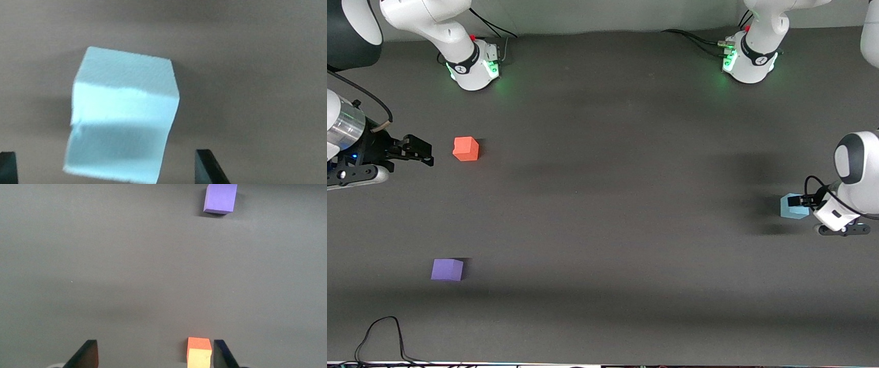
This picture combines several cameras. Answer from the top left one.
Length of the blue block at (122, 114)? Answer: 3.1 inches
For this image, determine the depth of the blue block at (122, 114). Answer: 6.2 inches
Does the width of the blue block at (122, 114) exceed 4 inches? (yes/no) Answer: No
